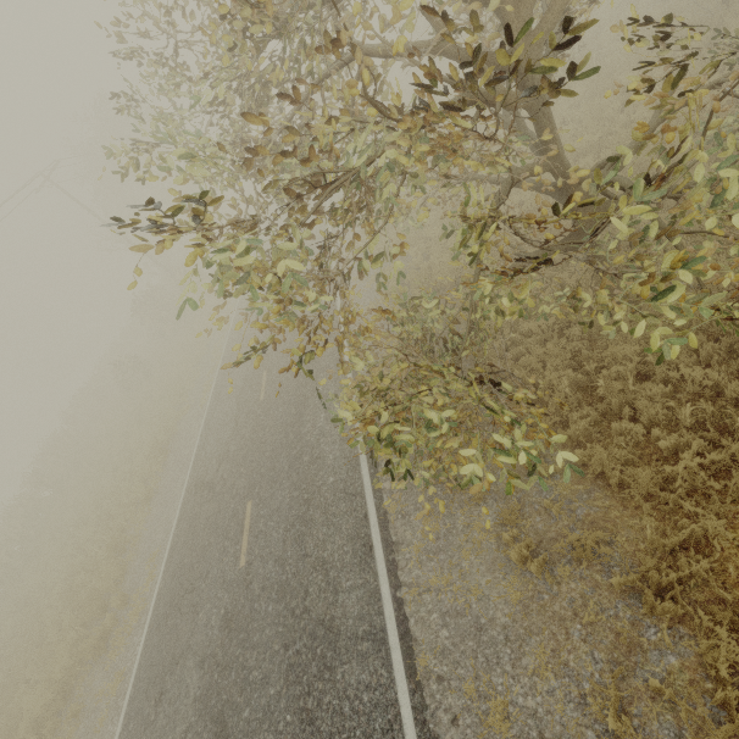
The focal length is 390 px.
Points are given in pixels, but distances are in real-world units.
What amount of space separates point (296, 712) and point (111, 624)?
808 centimetres

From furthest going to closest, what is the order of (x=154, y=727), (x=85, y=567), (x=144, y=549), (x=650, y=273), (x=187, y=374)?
(x=187, y=374) → (x=85, y=567) → (x=144, y=549) → (x=154, y=727) → (x=650, y=273)

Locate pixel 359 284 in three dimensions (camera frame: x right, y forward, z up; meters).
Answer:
(-0.42, 15.31, 3.32)

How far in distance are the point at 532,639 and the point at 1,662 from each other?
17974mm

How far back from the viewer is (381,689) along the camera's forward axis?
584cm

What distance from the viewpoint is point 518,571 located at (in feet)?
19.2

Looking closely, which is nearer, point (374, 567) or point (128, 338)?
point (374, 567)

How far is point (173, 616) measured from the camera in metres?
9.60

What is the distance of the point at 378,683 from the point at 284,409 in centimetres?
787

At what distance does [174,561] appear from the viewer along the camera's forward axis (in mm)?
11049

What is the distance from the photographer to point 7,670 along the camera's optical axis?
13.3 meters

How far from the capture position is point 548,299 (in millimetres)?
6061

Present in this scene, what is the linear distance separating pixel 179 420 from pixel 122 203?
26327 millimetres

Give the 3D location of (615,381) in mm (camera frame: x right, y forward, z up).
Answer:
(4271, 6805, -202)

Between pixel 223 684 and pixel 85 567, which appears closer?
pixel 223 684

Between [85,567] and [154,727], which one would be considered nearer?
[154,727]

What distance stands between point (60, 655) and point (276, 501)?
26.6 ft

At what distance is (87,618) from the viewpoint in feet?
40.1

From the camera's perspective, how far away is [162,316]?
2785 cm

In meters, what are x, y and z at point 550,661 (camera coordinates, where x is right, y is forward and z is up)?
(2.26, 4.89, -3.65)

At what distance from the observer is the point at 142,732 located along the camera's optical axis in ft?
26.3

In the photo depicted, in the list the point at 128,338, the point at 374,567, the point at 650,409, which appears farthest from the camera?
the point at 128,338

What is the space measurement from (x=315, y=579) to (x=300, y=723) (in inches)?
83.0
